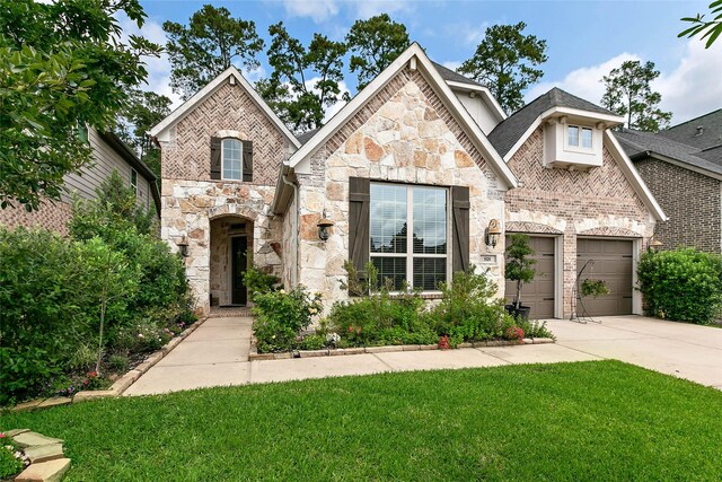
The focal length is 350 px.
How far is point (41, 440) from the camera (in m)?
2.64
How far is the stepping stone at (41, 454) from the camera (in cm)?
249.0
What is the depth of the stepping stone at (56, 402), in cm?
352.0
